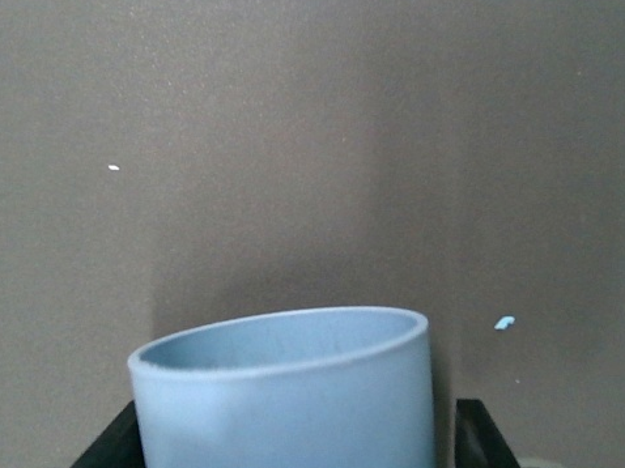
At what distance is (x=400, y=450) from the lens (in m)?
0.125

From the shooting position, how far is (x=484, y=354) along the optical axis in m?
0.173

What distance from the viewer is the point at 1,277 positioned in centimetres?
17.9

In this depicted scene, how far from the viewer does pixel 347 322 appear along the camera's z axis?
16.9 cm

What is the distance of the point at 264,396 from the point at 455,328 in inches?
3.49

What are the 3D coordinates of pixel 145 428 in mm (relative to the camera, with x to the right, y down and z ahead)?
(-40, 47, 123)

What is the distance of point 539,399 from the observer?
0.171m

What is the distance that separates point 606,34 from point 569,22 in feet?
0.047

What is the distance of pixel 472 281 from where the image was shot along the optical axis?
17.6 centimetres

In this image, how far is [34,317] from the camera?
0.177 m

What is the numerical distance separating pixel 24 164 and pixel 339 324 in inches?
4.95

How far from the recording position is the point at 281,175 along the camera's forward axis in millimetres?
182

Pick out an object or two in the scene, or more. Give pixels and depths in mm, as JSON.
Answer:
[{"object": "cup", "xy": [288, 433], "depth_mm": 109}]

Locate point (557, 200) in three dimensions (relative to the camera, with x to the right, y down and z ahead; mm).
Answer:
(88, -12, 179)

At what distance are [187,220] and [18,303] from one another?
0.065 metres
